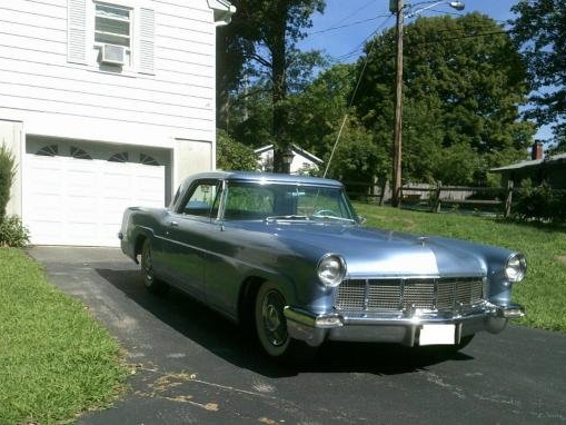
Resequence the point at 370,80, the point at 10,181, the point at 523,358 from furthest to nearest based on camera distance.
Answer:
the point at 370,80
the point at 10,181
the point at 523,358

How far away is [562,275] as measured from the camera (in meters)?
10.8

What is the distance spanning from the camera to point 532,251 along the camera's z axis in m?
12.9

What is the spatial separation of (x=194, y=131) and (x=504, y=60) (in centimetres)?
1920

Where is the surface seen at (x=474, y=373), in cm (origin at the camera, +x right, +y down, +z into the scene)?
(154, 129, 514)

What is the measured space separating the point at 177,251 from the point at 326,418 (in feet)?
10.3

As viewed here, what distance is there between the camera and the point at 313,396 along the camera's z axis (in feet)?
14.4

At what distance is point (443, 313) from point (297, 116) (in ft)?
83.1

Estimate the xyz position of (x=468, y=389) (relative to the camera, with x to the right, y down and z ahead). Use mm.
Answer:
(1364, 1303, 4709)

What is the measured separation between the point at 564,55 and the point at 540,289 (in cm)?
1914

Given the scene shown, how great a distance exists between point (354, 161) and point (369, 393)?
27765 millimetres

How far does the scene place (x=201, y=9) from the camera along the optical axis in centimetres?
1347

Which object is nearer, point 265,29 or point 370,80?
point 265,29

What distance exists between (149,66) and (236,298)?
856 centimetres

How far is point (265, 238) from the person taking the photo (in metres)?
5.14

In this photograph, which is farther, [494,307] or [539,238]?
[539,238]

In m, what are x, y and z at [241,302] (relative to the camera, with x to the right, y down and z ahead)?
(-0.34, 0.75, 5.40)

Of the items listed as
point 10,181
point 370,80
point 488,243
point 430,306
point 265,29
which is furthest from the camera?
point 370,80

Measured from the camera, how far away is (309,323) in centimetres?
440

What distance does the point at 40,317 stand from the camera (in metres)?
6.08

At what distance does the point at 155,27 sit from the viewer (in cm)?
1288

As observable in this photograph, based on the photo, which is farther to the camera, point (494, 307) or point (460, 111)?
point (460, 111)

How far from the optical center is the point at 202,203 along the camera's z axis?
6750mm
